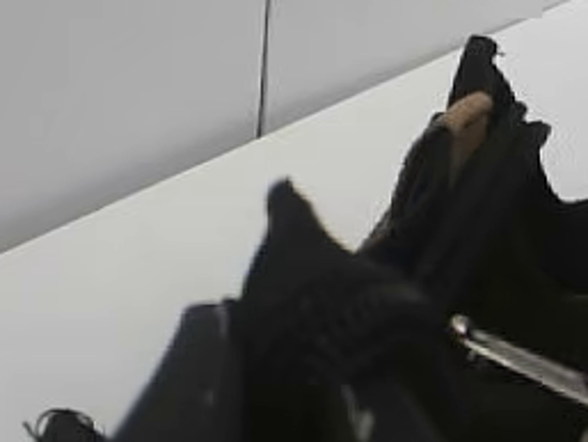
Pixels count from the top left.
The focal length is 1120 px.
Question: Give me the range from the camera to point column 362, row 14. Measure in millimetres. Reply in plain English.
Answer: Looking through the camera, point column 362, row 14 is about 609 millimetres away.

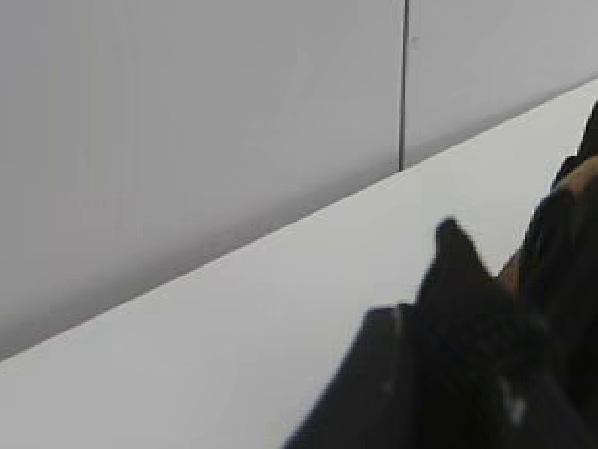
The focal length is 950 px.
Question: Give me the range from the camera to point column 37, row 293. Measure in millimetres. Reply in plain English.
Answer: Looking through the camera, point column 37, row 293 is about 467 millimetres away.

